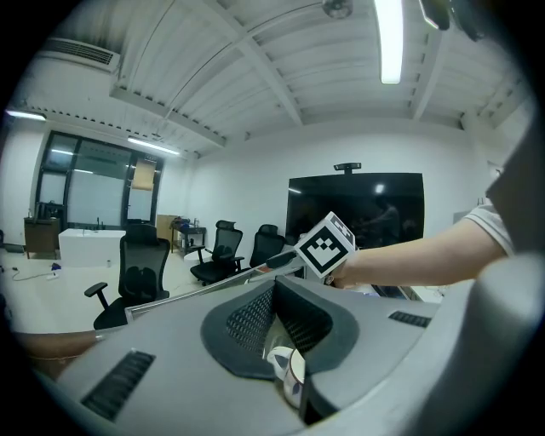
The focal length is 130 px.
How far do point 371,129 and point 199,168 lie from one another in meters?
3.897

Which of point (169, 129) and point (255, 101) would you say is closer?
point (255, 101)

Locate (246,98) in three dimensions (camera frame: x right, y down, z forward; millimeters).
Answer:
(-434, -1730, 1464)

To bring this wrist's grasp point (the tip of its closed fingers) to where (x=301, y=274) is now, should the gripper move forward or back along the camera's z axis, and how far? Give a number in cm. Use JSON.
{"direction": "forward", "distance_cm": 9.7}

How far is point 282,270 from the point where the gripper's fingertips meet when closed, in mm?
105

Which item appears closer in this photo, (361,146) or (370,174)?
(370,174)

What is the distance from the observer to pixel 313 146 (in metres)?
1.675

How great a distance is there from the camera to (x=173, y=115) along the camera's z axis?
152.8 centimetres

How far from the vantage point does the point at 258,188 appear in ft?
6.939

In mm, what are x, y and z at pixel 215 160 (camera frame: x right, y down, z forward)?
(-1454, -1356, 2797)

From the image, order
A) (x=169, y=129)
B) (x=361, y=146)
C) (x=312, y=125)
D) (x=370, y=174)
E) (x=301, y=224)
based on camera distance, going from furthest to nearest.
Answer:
(x=169, y=129) → (x=312, y=125) → (x=361, y=146) → (x=301, y=224) → (x=370, y=174)

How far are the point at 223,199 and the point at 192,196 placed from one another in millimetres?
1492

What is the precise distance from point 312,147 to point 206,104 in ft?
6.019

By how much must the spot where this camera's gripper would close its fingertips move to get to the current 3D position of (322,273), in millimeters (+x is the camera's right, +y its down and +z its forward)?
(60, 32, 67)

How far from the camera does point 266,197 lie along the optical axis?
202.6 cm

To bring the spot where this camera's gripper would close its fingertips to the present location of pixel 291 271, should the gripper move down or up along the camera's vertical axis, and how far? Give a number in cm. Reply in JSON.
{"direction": "down", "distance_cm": 3.7}

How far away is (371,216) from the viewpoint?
33.91 inches

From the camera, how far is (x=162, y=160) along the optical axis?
106.60 inches

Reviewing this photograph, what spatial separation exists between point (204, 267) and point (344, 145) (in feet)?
8.530

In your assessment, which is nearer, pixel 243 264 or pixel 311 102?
pixel 311 102

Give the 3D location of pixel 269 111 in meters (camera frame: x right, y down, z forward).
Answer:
(-0.109, -1.684, 1.735)

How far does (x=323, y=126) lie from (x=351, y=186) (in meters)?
1.260

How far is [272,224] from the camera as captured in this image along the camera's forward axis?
1.958m

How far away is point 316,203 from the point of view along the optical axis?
1.128 meters

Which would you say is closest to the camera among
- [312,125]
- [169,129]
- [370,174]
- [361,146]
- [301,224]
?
[370,174]

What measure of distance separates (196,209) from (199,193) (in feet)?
1.430

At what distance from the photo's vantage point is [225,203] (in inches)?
98.80
